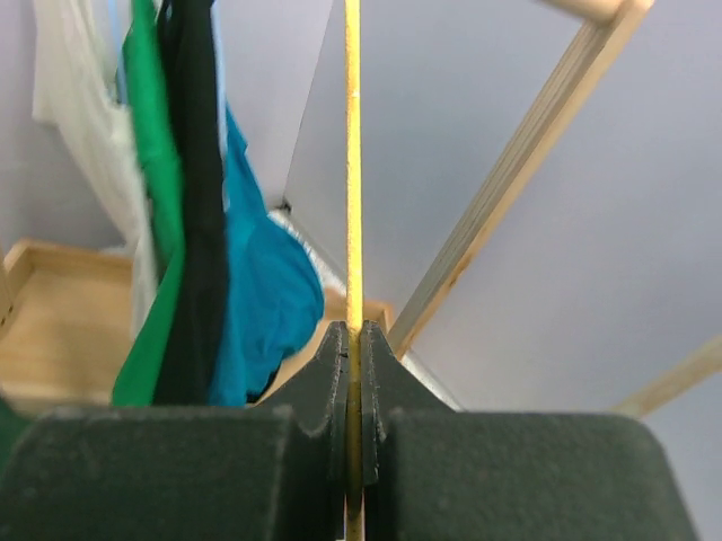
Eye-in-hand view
(1) camera to pixel <685, 485> distance pls
Use mm. A rough figure will do. Return JSON.
Solution: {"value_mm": 538}
(2) camera to pixel <463, 223> distance pls
Use mm. A rough figure will do. Return JSON.
Solution: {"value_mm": 514}
(3) camera to pixel <659, 281> distance pls
Use mm. A rough figure will do. Return JSON.
Solution: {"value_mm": 499}
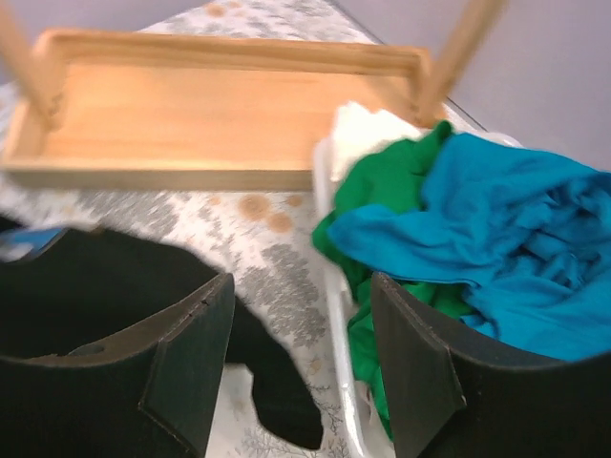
(4) camera to pixel <543, 323> distance pls
Use mm. A rough figure will do. Return JSON.
Solution: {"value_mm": 273}
(5) camera to pixel <235, 370> distance pls
Use mm. A rough figure will do. Return JSON.
Solution: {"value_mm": 413}
(6) camera to pixel <464, 419> distance pls
Use mm. A rough figure will do. Return JSON.
Solution: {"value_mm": 61}
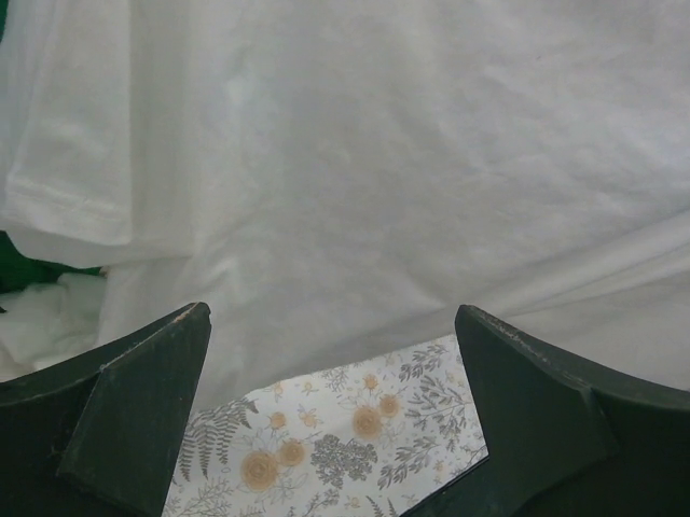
(7) camera to pixel <619, 389> distance pls
Use mm. A rough figure will do. Return JSON.
Solution: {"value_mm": 74}
(8) camera to pixel <288, 433> distance pls
Use mm. A rough figure will do. Return JSON.
Solution: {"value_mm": 492}
(9) camera to pixel <94, 354> distance pls
Use mm. A rough figure will do. Return JSON.
Solution: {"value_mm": 95}
